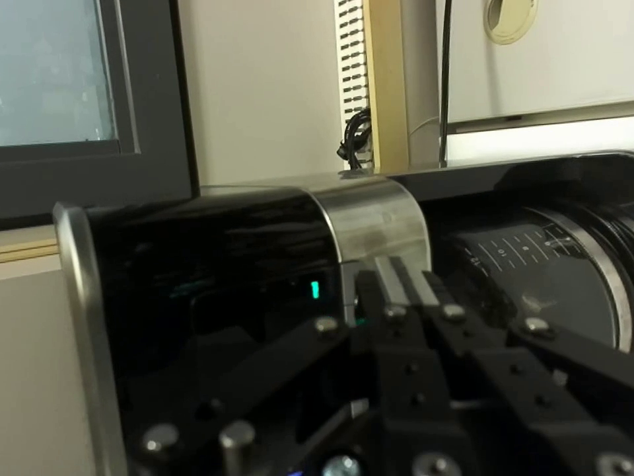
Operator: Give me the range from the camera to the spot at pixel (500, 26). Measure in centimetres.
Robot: Maybe 52.8 centimetres.
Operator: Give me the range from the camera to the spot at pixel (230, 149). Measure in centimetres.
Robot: Maybe 61.3 centimetres.
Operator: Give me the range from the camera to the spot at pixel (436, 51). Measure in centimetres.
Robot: Maybe 61.1 centimetres.
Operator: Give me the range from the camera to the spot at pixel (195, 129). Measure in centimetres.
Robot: Maybe 58.9 centimetres.
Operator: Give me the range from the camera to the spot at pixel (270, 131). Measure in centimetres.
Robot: Maybe 63.5 centimetres.
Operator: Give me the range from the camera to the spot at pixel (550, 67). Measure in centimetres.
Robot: Maybe 48.7 centimetres.
